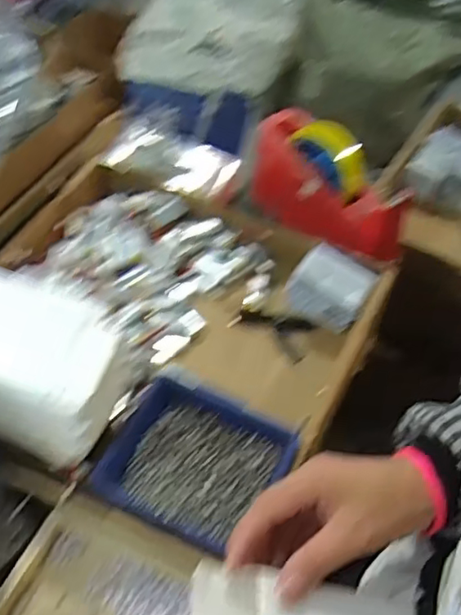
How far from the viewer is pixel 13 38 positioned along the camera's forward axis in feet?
2.13

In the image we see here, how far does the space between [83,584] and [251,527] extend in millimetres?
228

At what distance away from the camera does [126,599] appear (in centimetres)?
47.0

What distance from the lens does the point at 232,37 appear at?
1468mm

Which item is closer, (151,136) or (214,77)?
(151,136)

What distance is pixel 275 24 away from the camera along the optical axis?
1391 mm

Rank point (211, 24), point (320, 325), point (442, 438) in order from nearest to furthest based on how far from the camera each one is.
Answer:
point (442, 438) < point (320, 325) < point (211, 24)

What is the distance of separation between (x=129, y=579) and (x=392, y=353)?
28.67 inches

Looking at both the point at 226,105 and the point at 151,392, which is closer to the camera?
the point at 151,392

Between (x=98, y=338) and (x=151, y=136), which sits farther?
(x=151, y=136)

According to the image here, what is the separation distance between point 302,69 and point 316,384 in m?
1.04

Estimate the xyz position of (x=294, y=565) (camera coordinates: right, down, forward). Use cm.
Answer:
(3.5, 14.1, 32.2)

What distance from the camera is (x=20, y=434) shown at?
0.50 meters

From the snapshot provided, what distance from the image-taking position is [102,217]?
67.8 centimetres

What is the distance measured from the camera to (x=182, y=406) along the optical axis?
544 mm

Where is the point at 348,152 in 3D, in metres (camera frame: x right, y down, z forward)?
(0.129, -0.168, 0.673)

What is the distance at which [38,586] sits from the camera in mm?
484

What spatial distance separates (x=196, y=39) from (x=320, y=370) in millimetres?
1092

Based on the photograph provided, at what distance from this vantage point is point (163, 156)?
2.414ft

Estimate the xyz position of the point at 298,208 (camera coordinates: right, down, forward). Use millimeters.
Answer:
(74, -107, 668)

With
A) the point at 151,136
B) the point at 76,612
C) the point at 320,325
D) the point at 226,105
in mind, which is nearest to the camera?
the point at 76,612

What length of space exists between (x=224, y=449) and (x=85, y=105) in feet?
1.54

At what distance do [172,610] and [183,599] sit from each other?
0.041 ft
